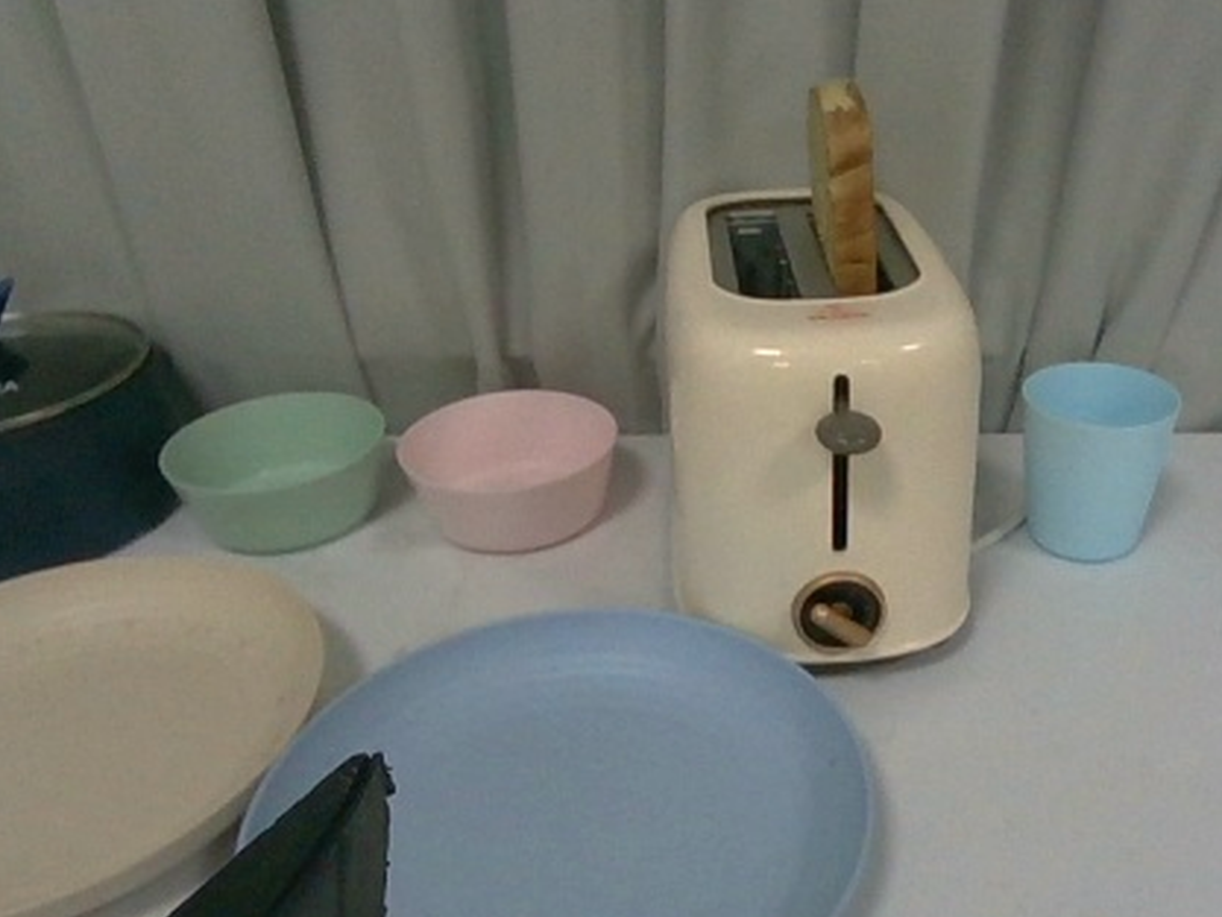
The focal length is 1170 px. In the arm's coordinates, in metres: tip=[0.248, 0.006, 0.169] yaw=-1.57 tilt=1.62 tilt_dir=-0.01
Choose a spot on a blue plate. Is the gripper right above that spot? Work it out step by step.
Blue plate: pixel (578, 839)
Spot straight below the gripper: below the image
Gap right in the image ≈ -0.069 m
Gap up in the image ≈ 0.246 m
Image right, in the arm's axes = (cos(yaw), sin(yaw)) = (cos(-1.57), sin(-1.57)) = (0.001, -1.000)
Image up, in the arm's axes = (-sin(yaw), cos(yaw)) = (1.000, 0.001)
Move = gap right × image right + gap up × image up = -0.069 × (0.001, -1.000) + 0.246 × (1.000, 0.001) = (0.246, 0.069) m
Goal = tip + move = (0.248, 0.006) + (0.246, 0.069) = (0.494, 0.075) m
Length of the move = √(0.246² + 0.069²) = 0.255 m
Lined up (within 0.02 m)? 0.255 ≥ 0.02, so no
